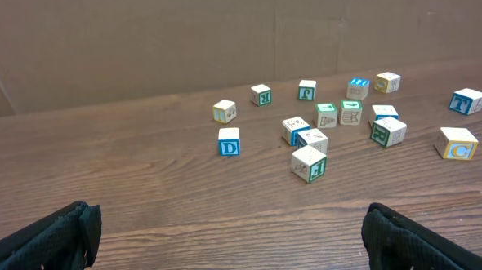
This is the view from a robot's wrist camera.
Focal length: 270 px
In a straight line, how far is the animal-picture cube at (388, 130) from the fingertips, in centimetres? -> 35.1
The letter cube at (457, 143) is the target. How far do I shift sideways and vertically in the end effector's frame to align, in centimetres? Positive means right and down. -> [29.4, 9.3]
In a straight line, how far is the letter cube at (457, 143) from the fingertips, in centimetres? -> 37.4
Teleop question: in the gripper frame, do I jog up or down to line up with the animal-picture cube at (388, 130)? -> down
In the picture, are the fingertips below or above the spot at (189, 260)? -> above
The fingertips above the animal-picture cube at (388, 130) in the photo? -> no
